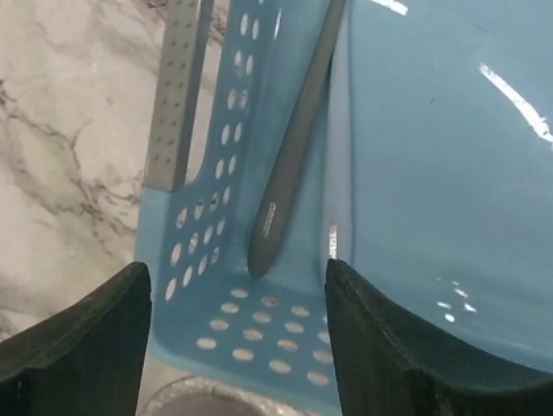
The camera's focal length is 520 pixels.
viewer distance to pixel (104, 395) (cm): 10
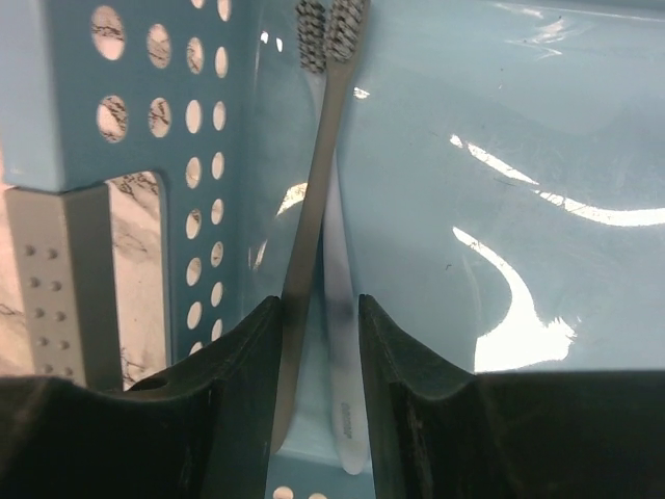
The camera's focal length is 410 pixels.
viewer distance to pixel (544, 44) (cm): 12
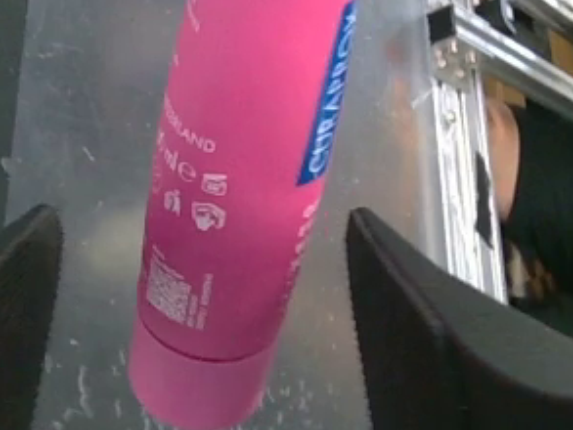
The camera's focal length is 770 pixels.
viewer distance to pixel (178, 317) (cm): 13
